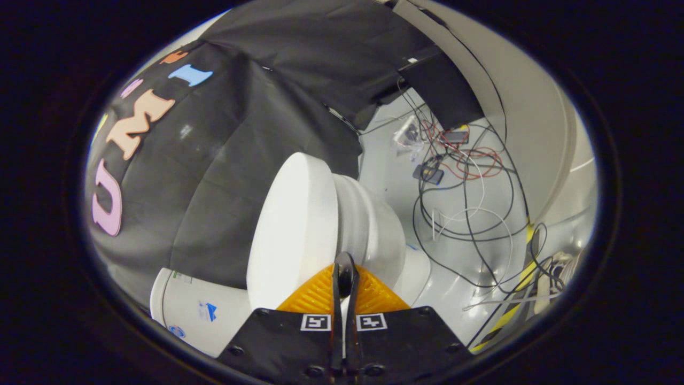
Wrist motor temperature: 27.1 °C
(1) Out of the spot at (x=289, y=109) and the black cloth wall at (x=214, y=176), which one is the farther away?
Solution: The spot at (x=289, y=109)
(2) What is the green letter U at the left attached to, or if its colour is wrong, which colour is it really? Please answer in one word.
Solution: Purple
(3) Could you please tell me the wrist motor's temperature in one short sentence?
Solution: The wrist motor's temperature is 27.1 °C.
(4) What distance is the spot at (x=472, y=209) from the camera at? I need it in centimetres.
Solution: 37.5 centimetres
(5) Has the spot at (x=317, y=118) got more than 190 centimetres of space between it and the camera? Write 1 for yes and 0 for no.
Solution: 0
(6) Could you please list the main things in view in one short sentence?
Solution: I can see a white rounded object, black cloth, colourful letters, tangled cables, a light-coloured container with blue markings, and yellow-and-black striped tape.
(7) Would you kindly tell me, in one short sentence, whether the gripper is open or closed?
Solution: The gripper appears to be closed or nearly closed, as its fingers are close together.
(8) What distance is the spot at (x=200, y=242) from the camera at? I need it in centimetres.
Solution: 44.7 centimetres
